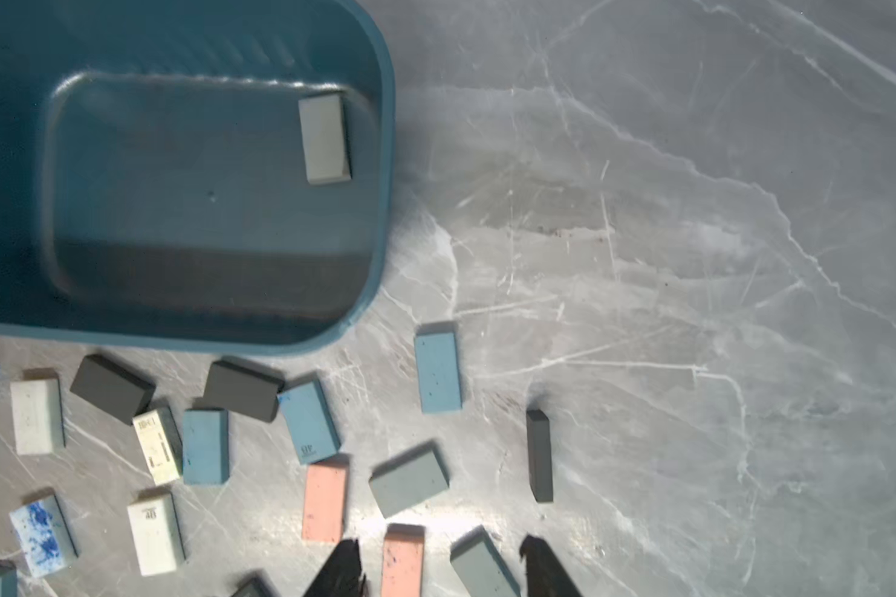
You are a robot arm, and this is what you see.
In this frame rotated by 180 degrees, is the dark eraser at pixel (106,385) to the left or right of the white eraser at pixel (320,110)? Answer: right
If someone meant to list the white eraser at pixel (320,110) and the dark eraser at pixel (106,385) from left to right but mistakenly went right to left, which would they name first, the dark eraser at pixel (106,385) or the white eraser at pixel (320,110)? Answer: the white eraser
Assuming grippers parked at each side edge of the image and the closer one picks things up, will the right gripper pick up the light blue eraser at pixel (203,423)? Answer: no
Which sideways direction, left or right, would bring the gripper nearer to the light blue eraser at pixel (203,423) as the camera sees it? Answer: left
